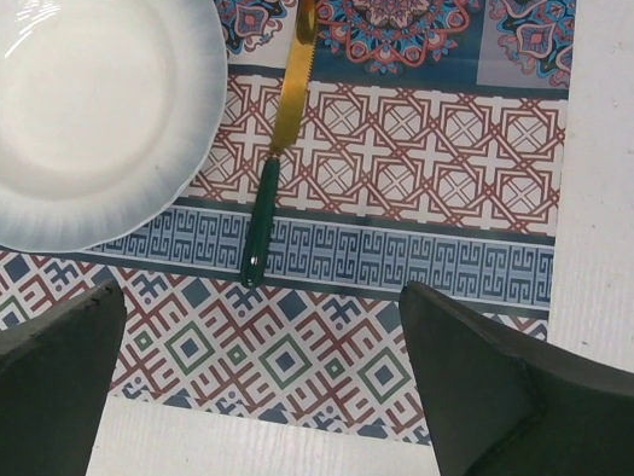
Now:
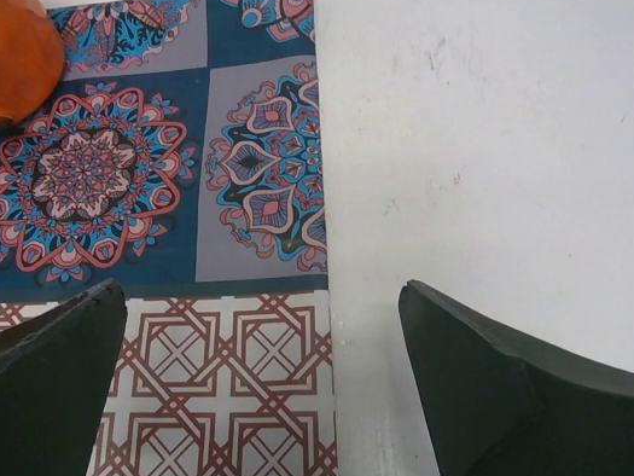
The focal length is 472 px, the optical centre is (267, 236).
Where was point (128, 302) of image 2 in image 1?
[431, 93]
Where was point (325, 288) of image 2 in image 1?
[566, 99]
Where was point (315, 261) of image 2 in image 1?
[563, 80]
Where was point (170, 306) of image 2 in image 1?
[459, 98]
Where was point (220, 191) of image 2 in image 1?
[499, 20]
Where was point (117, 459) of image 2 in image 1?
[426, 185]
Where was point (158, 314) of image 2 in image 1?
[451, 103]
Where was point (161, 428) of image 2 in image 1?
[452, 171]
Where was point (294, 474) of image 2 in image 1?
[534, 202]
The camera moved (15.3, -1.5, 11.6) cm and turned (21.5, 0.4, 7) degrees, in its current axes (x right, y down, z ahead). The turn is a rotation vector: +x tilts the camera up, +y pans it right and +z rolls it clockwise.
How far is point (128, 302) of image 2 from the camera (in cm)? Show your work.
In image 1: (431, 93)
Lens distortion: small
With the camera's turn undone = (431, 93) rotated by (-21.5, -0.4, -7) degrees = (413, 256)
Disparity in x = 413 - 128 = 285 px
Pixels from centre = 413 - 267 = 146 px
Depth = (focal length · move right - pixels from centre · move ahead) / disparity = (472 · 15.3 - 146 · 11.6) / 285 = (7221.6 - 1693.6) / 285 = 5528 / 285 = 19.4 cm
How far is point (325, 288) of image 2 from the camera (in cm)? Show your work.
In image 1: (566, 99)
Lens distortion: small
With the camera's turn undone = (566, 99) rotated by (-21.5, -0.4, -7) degrees = (540, 247)
Disparity in x = 540 - 325 = 215 px
Pixels from centre = 540 - 267 = 273 px
Depth = (focal length · move right - pixels from centre · move ahead) / disparity = (472 · 15.3 - 273 · 11.6) / 215 = (7221.6 - 3166.8) / 215 = 4054.8 / 215 = 18.9 cm
